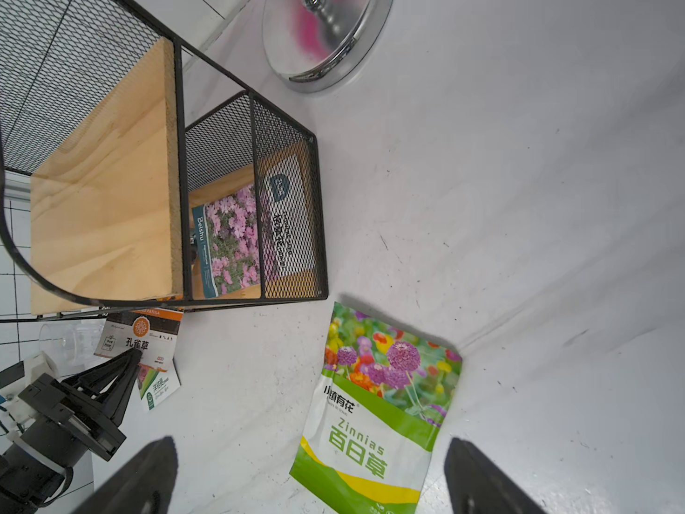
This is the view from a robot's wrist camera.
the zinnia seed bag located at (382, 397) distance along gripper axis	5.6 inches
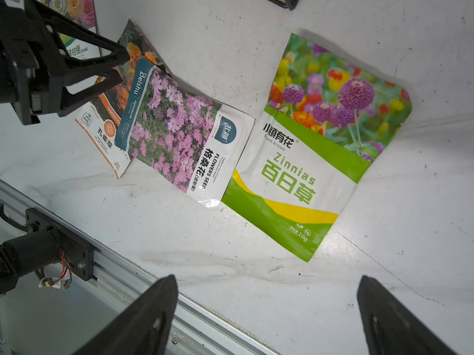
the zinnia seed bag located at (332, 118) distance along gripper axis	5.1 inches
